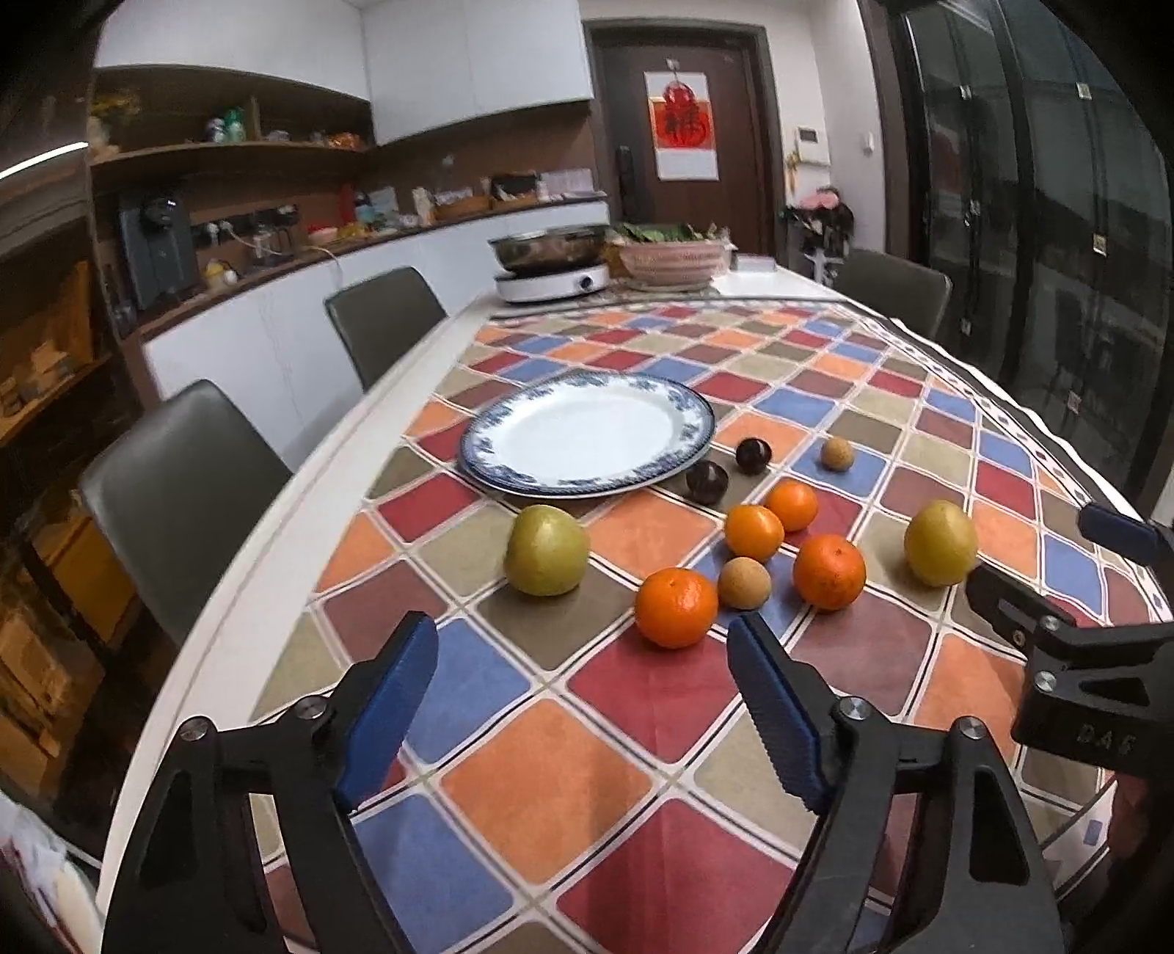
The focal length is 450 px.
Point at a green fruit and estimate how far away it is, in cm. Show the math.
Location: (548, 548)
Endpoints: (537, 595), (558, 509)
Apparent span = sqrt((558 - 537)^2 + (595 - 509)^2) = 89 px
Actual span ≈ 4.6 cm
Depth = focal length * actual span / apparent span = 450 * 4.6 / 89 = 23.3 cm
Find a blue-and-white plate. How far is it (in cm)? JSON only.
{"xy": [580, 432], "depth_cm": 39.0}
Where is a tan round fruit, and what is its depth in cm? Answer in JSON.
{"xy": [743, 581], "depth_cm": 21.4}
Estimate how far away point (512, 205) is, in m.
1.766
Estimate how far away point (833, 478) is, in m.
0.302
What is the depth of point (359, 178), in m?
1.736
